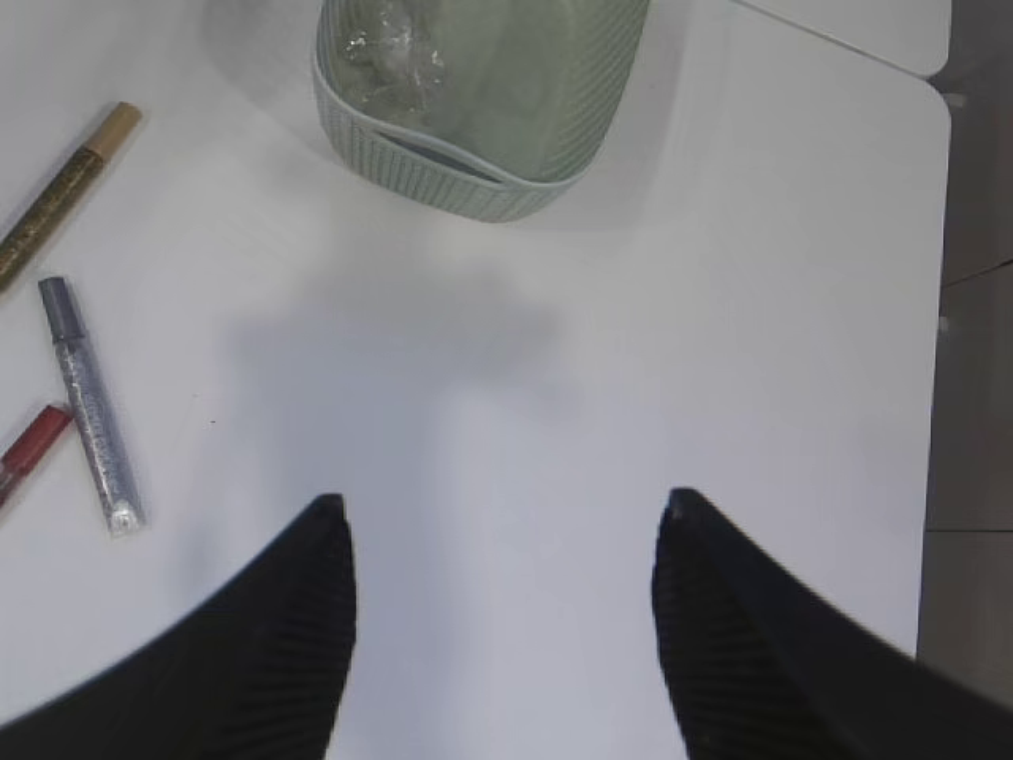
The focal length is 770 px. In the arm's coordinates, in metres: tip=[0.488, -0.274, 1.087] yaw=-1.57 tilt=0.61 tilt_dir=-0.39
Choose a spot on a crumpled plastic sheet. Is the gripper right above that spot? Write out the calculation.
Crumpled plastic sheet: at (388, 48)
Where the gripper would land: (344, 474)
Error right in the image ≈ 0.019 m
Error up in the image ≈ 0.230 m
Image right, in the arm's axes = (cos(yaw), sin(yaw)) = (cos(-1.57), sin(-1.57)) = (0.001, -1.000)
Image up, in the arm's axes = (-sin(yaw), cos(yaw)) = (1.000, 0.001)
Move = error right × image right + error up × image up = 0.019 × (0.001, -1.000) + 0.230 × (1.000, 0.001) = (0.230, -0.019) m
Goal = tip + move = (0.488, -0.274) + (0.230, -0.019) = (0.718, -0.293) m
Length of the move = √(0.230² + (-0.019)²) = 0.231 m
Lined up (within 0.02 m)? 0.231 ≥ 0.02, so no
